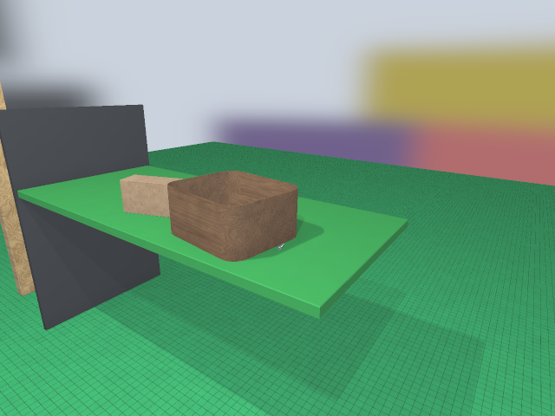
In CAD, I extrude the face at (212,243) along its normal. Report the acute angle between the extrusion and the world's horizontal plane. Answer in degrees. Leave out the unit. 0
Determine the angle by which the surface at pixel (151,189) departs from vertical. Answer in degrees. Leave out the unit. 0
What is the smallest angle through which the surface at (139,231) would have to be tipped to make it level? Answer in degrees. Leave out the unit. 1
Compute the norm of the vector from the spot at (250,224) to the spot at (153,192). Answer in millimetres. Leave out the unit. 443
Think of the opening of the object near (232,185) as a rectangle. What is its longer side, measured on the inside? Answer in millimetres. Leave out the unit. 302
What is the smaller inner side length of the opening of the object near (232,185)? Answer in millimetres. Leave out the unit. 261
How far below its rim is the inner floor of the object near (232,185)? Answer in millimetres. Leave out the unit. 141
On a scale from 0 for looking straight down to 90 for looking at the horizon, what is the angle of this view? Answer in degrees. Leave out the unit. 71
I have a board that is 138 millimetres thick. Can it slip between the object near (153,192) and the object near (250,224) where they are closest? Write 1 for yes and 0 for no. 0
